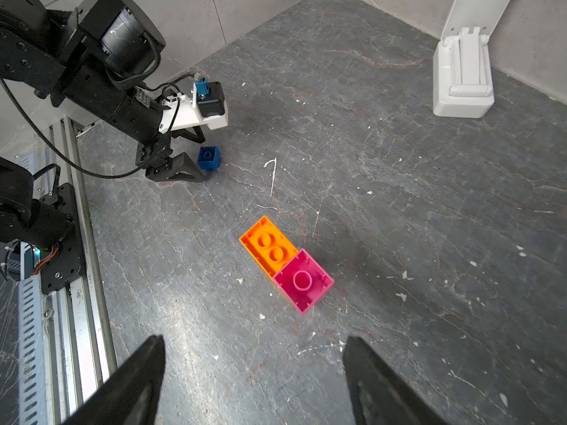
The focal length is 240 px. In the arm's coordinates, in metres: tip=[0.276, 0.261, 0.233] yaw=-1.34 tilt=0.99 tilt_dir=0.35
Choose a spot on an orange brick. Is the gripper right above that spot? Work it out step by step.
Orange brick: pixel (267, 244)
Going straight down, the gripper lands at: (293, 353)
Offset right in the picture ≈ -0.012 m
Offset up in the picture ≈ 0.078 m
Picture right, in the arm's axes = (cos(yaw), sin(yaw)) = (cos(-1.34), sin(-1.34)) = (0.229, -0.973)
Picture up, in the arm's axes = (-sin(yaw), cos(yaw)) = (0.973, 0.229)
Move = offset right · picture right + offset up · picture up = -0.012 · (0.229, -0.973) + 0.078 · (0.973, 0.229) = (0.073, 0.030) m
Goal = tip + move = (0.276, 0.261) + (0.073, 0.030) = (0.349, 0.291) m
Distance to move = √(0.073² + 0.030²) = 0.079 m
Lined up (within 0.02 m)? 0.079 ≥ 0.02, so no
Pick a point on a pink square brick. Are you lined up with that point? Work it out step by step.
Pink square brick: pixel (303, 280)
Going straight down, the gripper lands at: (293, 353)
Offset right in the picture ≈ 0.018 m
Offset up in the picture ≈ 0.042 m
Picture right, in the arm's axes = (cos(yaw), sin(yaw)) = (cos(-1.34), sin(-1.34)) = (0.229, -0.973)
Picture up, in the arm's axes = (-sin(yaw), cos(yaw)) = (0.973, 0.229)
Move = offset right · picture right + offset up · picture up = 0.018 · (0.229, -0.973) + 0.042 · (0.973, 0.229) = (0.045, -0.008) m
Goal = tip + move = (0.276, 0.261) + (0.045, -0.008) = (0.321, 0.253) m
Distance to move = √(0.045² + (-0.008)²) = 0.046 m
Lined up (within 0.02 m)? 0.046 ≥ 0.02, so no
